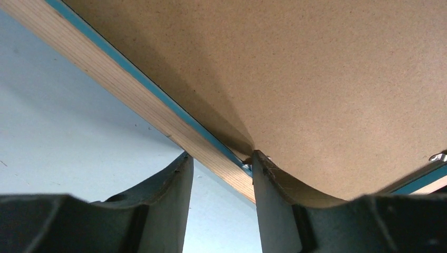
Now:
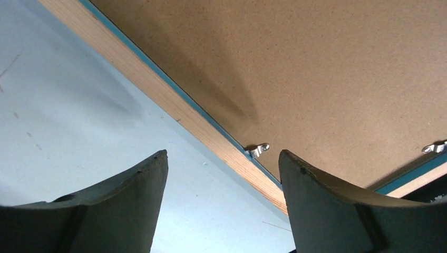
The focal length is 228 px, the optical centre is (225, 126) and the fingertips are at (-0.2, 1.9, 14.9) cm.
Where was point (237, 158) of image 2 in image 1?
[235, 174]
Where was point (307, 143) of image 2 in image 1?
[311, 155]
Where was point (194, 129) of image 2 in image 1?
[188, 145]
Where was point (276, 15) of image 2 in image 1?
[286, 14]
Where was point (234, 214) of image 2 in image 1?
[229, 225]
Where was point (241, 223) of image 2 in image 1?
[237, 232]
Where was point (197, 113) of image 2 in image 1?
[192, 127]
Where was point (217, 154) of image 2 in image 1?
[213, 170]
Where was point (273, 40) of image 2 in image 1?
[281, 44]
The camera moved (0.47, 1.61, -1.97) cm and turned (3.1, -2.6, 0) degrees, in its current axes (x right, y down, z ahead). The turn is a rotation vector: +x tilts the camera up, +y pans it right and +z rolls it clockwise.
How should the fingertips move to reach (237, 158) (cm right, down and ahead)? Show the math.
In image 1: (235, 174)
Lens distortion: small
Without the rotation = (235, 174) rotated by (-3.1, 2.6, 0) degrees = (246, 187)
Disparity in y = 187 − 158 = 29 px
Pixels from centre = 187 − 126 = 61 px
Depth = (focal length × move down − pixels from centre × move ahead) / disparity = (228 × 1.61 − 61 × (-1.97)) / 29 = (367.08 − (-120.17)) / 29 = 487.25 / 29 = 16.8 cm
Right of the camera = (x − centre x) × depth / focal length = (237 − 225) × 16.8 / 228 = 0.9 cm
Down from the camera = (y − centre y) × depth / focal length = (158 − 126) × 16.8 / 228 = 2.4 cm
From the fingertips = (right, down, depth) − fingertips = (0.9, 2.4, 16.8) − (-0.2, 1.9, 14.9) = (1.1, 0.5, 1.9) cm
Would the fingertips close on that exact spot? maybe
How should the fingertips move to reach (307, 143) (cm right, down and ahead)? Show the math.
In image 1: (311, 155)
Lens distortion: small
Without the rotation = (311, 155) rotated by (-3.1, 2.6, 0) degrees = (324, 168)
Disparity in y = 168 − 143 = 25 px
Pixels from centre = 168 − 126 = 42 px
Depth = (focal length × move down − pixels from centre × move ahead) / disparity = (228 × 1.61 − 42 × (-1.97)) / 25 = (367.08 − (-82.74)) / 25 = 449.82 / 25 = 18.0 cm
Right of the camera = (x − centre x) × depth / focal length = (307 − 225) × 18.0 / 228 = 6.5 cm
Down from the camera = (y − centre y) × depth / focal length = (143 − 126) × 18.0 / 228 = 1.3 cm
From the fingertips = (right, down, depth) − fingertips = (6.5, 1.3, 18.0) − (-0.2, 1.9, 14.9) = (6.7, -0.6, 3.1) cm
Would the fingertips close on that exact spot? no
